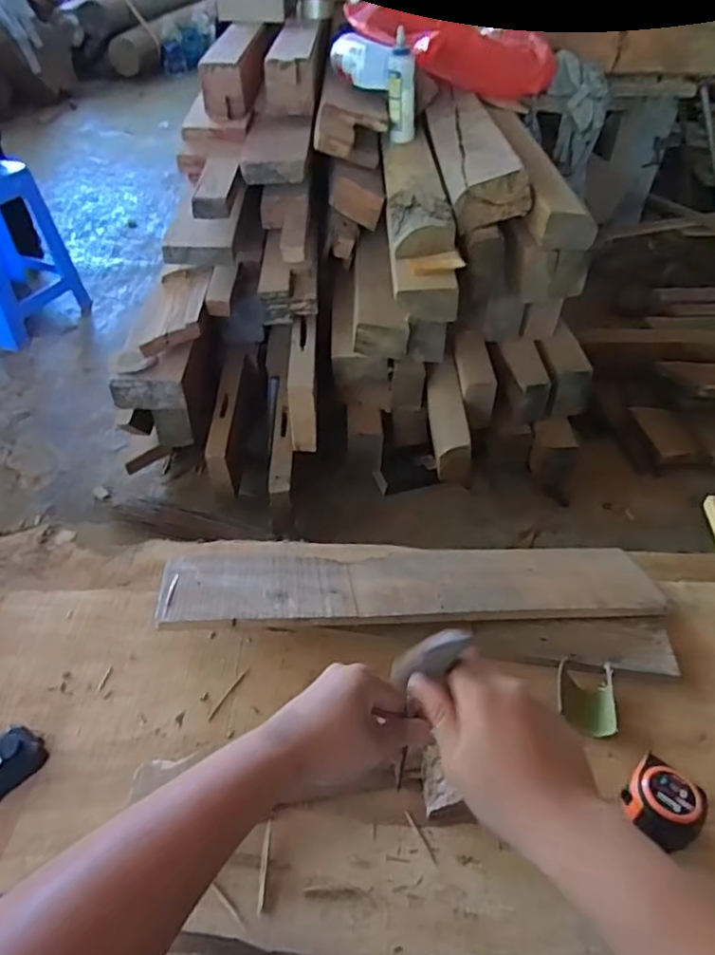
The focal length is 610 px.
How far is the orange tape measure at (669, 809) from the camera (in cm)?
56.4
